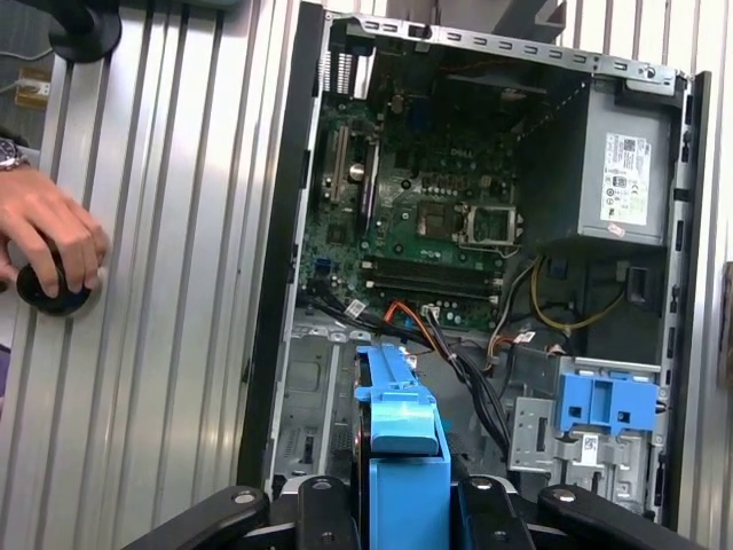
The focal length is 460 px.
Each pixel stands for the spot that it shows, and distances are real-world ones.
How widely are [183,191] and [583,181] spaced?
1.371 ft

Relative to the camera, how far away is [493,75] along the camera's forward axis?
388 millimetres

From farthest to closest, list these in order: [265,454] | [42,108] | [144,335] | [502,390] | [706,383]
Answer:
[42,108], [706,383], [144,335], [502,390], [265,454]

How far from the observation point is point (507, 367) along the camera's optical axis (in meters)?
0.45

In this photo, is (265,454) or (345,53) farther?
(345,53)

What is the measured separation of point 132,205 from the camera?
51.6 centimetres

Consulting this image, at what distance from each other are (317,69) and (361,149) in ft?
0.51

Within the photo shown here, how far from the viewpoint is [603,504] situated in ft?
0.34

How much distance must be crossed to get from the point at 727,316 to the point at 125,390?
0.73 metres

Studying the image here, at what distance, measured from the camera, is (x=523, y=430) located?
1.222 feet

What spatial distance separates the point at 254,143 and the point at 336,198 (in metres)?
0.12

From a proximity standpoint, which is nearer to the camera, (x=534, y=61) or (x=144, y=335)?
(x=534, y=61)

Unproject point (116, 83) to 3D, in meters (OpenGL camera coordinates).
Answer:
(-0.287, 0.229, -0.522)

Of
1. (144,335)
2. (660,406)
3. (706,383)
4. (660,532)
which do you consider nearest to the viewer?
(660,532)

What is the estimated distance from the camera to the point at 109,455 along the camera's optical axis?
1.636 feet

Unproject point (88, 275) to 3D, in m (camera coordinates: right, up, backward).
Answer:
(-0.289, 0.005, -0.474)

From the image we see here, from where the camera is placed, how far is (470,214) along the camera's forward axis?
519 millimetres

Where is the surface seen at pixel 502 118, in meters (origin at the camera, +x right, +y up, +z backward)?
(0.143, 0.167, -0.468)

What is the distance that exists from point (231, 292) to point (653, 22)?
63.2 cm

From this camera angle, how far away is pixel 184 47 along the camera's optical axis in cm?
53.0

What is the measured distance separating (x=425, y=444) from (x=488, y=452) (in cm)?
43.7

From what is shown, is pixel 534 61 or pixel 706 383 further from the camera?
pixel 706 383

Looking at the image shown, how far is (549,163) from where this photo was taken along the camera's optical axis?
461mm
